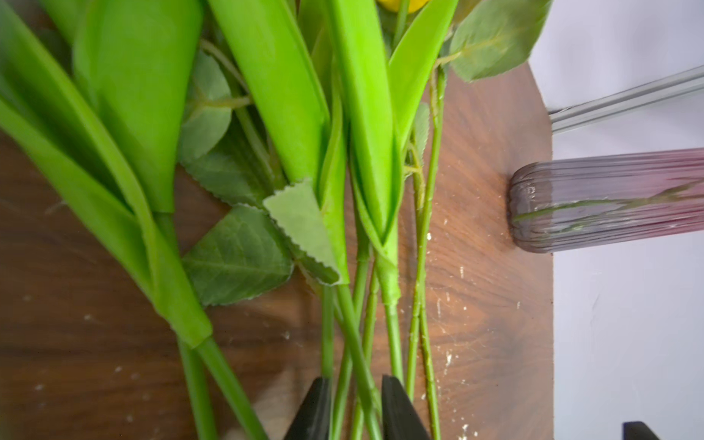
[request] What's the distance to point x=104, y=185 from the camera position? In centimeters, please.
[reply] 6.2
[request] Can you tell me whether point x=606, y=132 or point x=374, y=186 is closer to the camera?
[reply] point x=374, y=186
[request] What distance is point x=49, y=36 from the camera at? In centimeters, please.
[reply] 6.6
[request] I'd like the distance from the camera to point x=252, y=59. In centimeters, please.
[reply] 7.3
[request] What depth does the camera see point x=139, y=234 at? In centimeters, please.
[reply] 6.5
